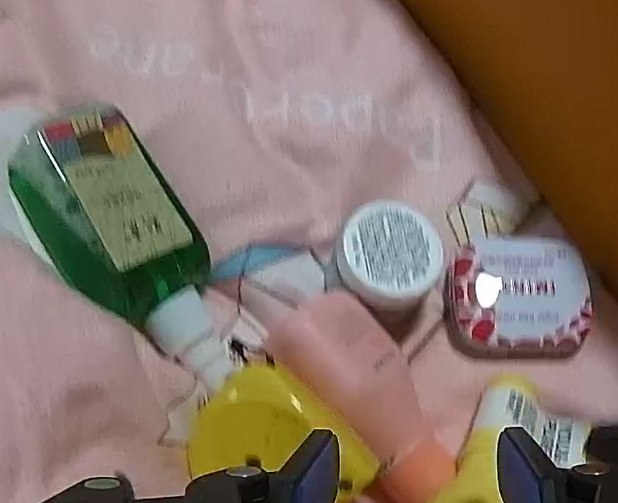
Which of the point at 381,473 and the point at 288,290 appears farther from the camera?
the point at 288,290

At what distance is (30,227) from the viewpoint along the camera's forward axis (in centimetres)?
22.0

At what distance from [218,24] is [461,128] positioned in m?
0.125

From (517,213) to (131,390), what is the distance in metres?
0.188

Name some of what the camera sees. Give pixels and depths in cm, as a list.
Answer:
- green bottle (105,215): 21.1 cm
- orange box (530,76): 27.3 cm
- pink tube (361,375): 20.9 cm

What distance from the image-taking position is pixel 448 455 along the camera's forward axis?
21.9cm

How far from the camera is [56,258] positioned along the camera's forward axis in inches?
8.55

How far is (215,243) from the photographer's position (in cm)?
24.7

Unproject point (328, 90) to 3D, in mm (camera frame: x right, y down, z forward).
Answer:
(7, -72, 287)

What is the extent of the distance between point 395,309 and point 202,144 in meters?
0.101

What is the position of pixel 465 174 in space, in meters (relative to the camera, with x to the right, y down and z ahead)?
(0.070, -0.035, 0.285)

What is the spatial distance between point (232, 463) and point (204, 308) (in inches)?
2.34

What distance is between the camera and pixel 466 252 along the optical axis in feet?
0.845

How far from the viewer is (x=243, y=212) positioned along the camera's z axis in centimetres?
25.4

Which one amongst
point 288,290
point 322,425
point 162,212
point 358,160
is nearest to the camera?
point 322,425

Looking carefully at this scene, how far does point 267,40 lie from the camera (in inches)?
11.60

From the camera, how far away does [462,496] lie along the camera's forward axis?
0.185 metres

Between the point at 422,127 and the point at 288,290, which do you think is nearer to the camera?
the point at 288,290
